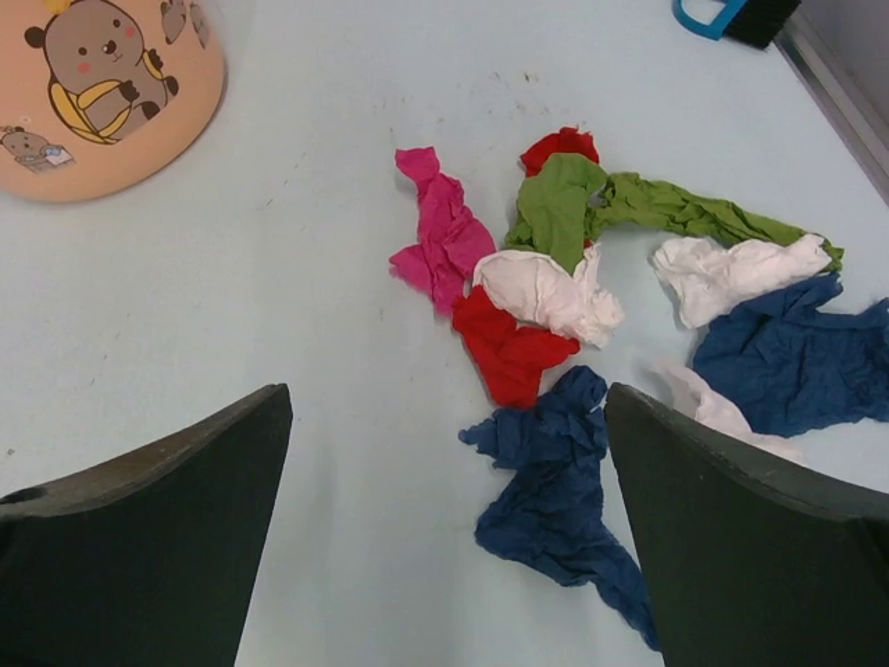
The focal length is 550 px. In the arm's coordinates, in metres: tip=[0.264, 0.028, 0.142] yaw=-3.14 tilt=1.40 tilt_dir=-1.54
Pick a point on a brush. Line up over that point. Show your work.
Brush: pixel (752, 21)
Spot straight below the gripper: (490, 500)
Error right in the image ≈ 0.199 m
Error up in the image ≈ 0.323 m
Image right, in the arm's axes = (cos(yaw), sin(yaw)) = (cos(-3.14), sin(-3.14)) = (-1.000, -0.002)
Image up, in the arm's axes = (-sin(yaw), cos(yaw)) = (0.002, -1.000)
Move = error right × image right + error up × image up = 0.199 × (-1.000, -0.002) + 0.323 × (0.002, -1.000) = (-0.198, -0.323) m
Goal = tip + move = (0.264, 0.028) + (-0.198, -0.323) = (0.066, -0.295) m
Distance to move = √((-0.198)² + (-0.323)²) = 0.379 m
Already lined up (within 0.02 m)? 0.379 ≥ 0.02, so no
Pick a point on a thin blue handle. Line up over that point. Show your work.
Thin blue handle: pixel (711, 31)
Spot straight below the gripper: (490, 500)
Error right in the image ≈ 0.171 m
Error up in the image ≈ 0.319 m
Image right, in the arm's axes = (cos(yaw), sin(yaw)) = (cos(-3.14), sin(-3.14)) = (-1.000, -0.002)
Image up, in the arm's axes = (-sin(yaw), cos(yaw)) = (0.002, -1.000)
Move = error right × image right + error up × image up = 0.171 × (-1.000, -0.002) + 0.319 × (0.002, -1.000) = (-0.170, -0.319) m
Goal = tip + move = (0.264, 0.028) + (-0.170, -0.319) = (0.094, -0.291) m
Distance to move = √((-0.170)² + (-0.319)²) = 0.361 m
Already lined up (within 0.02 m)? 0.361 ≥ 0.02, so no
